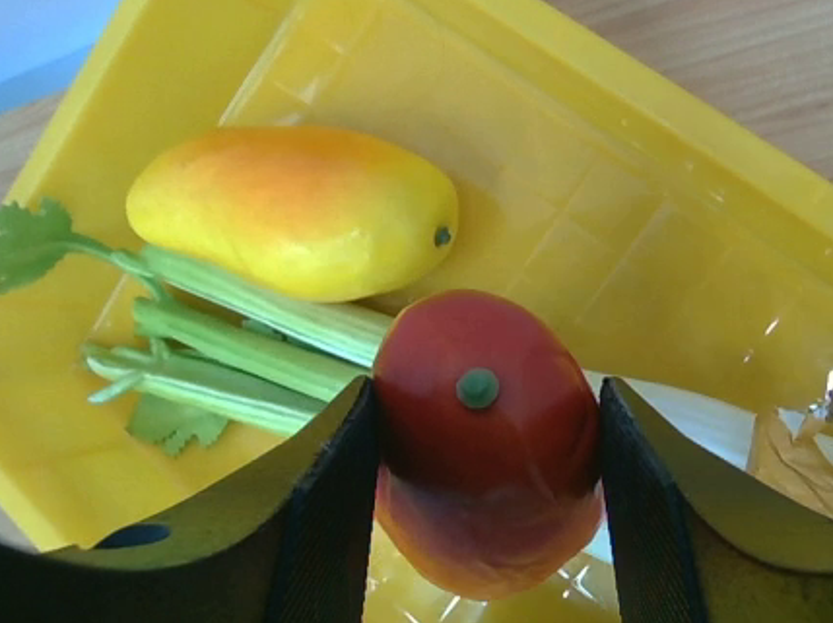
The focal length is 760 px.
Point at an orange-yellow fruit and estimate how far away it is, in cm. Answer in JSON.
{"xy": [319, 212], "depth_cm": 23.9}
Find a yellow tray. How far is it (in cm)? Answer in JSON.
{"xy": [686, 255], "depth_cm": 25.8}
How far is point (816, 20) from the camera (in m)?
0.252
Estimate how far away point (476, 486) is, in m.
0.128
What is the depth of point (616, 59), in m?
0.206
